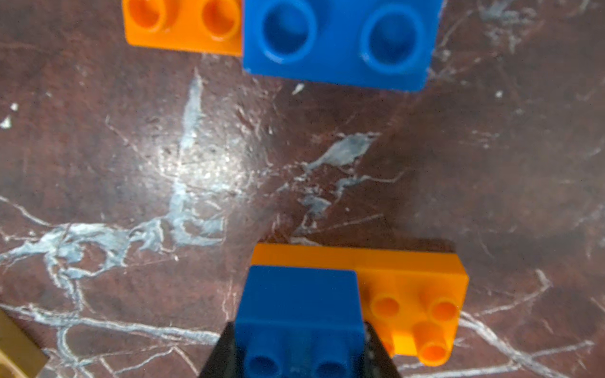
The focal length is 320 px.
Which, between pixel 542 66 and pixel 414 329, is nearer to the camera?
pixel 542 66

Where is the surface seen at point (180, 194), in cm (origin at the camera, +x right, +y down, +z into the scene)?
(-3.8, 0.1, 10.1)

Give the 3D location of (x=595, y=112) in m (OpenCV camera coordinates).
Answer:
(0.075, -0.019, 0.083)

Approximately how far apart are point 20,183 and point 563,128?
162 millimetres

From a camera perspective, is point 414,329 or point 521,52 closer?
point 521,52

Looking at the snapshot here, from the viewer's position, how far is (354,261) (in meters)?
0.10

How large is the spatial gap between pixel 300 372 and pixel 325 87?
0.07 meters

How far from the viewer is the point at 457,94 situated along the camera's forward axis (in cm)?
8.3

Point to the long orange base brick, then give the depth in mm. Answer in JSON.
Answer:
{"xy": [411, 284], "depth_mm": 99}

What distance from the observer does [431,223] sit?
0.329 ft

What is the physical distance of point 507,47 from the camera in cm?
7.7

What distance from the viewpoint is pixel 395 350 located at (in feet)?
0.36

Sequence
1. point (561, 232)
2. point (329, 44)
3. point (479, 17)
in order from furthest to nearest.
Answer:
point (561, 232) > point (479, 17) > point (329, 44)

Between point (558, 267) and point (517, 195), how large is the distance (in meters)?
0.03

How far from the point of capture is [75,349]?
13.7 centimetres

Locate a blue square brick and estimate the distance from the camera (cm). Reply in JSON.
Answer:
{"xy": [300, 299], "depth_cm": 8.8}

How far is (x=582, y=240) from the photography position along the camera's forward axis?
100mm

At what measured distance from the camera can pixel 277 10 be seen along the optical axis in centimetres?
4.8

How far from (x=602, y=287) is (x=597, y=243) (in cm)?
1.7
